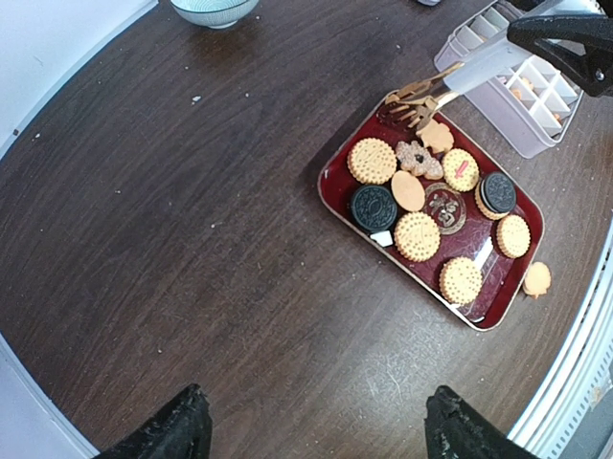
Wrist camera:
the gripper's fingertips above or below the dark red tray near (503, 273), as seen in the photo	below
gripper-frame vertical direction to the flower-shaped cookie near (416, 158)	up
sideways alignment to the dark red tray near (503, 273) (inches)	8.2 right
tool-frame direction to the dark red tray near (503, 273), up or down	down
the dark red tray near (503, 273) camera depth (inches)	12.5
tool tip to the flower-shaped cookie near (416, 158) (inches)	10.9
